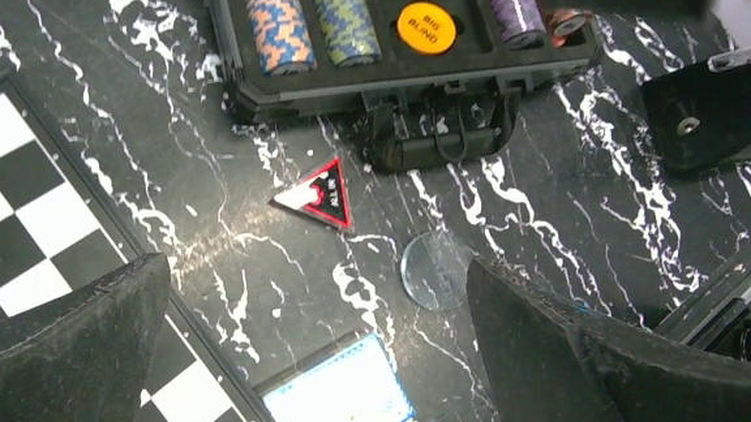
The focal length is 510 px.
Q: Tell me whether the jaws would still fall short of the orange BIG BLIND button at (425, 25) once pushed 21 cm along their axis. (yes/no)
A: yes
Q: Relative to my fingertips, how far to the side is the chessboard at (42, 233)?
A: 17.4 cm left
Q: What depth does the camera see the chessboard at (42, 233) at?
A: 31.5 cm
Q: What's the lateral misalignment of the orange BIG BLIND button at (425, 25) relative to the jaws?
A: 8.4 cm right
